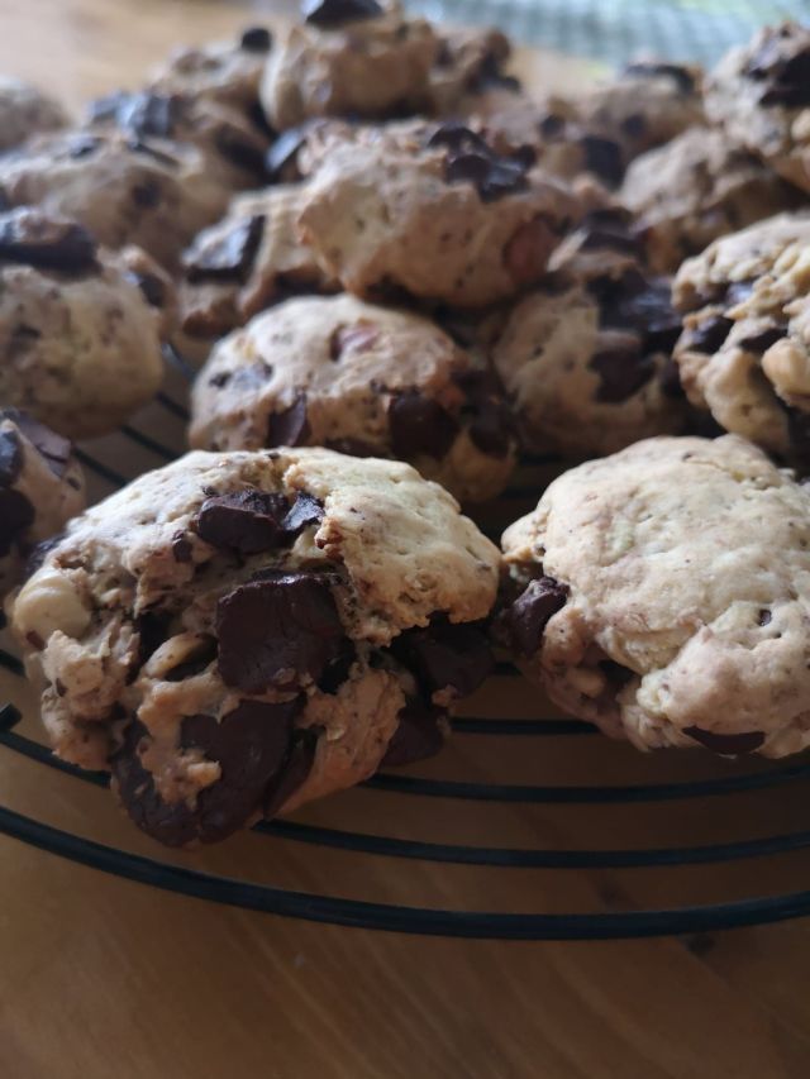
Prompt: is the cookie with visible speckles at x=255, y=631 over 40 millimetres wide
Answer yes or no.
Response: yes

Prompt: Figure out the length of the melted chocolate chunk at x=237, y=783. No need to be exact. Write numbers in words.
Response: twenty-seven millimetres

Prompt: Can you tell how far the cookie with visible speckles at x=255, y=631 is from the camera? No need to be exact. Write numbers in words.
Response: two hundred two millimetres

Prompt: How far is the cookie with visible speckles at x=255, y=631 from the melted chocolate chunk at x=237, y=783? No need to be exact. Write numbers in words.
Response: twenty-one millimetres

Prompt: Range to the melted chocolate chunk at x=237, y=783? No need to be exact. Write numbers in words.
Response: two hundred two millimetres

